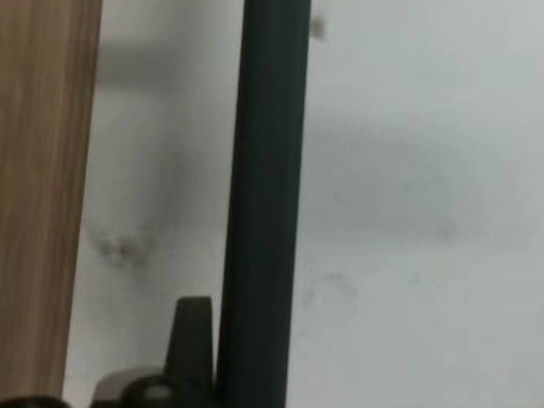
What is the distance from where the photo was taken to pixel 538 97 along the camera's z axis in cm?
27.6

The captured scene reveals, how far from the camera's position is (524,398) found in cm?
26.6

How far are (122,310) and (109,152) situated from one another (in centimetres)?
4.6

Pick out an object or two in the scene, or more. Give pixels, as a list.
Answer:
- handle (268, 94)

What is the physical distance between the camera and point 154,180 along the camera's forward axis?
0.885 ft

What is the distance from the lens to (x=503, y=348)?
0.268m

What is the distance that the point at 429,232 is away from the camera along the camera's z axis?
0.888 ft

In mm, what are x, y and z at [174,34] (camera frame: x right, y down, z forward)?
(-29, -51, 275)

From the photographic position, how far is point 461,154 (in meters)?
0.273

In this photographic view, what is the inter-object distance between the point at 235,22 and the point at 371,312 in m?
0.095

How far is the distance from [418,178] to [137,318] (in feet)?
0.297

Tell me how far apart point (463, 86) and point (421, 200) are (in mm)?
37

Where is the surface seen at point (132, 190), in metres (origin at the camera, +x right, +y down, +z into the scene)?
(-0.040, -0.004, 0.269)

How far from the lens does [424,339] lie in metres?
0.267

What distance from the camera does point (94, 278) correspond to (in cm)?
26.6
